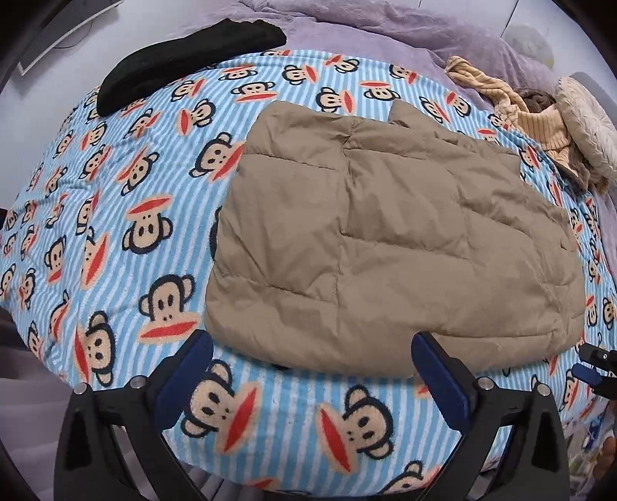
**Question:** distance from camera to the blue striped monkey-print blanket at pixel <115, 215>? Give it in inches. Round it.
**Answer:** It's about 9in away.

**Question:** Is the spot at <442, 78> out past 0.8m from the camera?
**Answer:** Nope

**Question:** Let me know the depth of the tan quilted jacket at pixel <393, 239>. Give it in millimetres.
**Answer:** Maybe 188mm.

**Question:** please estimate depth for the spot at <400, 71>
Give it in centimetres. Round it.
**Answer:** Roughly 40cm from the viewpoint.

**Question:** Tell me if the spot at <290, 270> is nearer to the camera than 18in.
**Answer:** Yep

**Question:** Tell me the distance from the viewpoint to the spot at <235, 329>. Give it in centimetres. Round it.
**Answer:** 19cm.

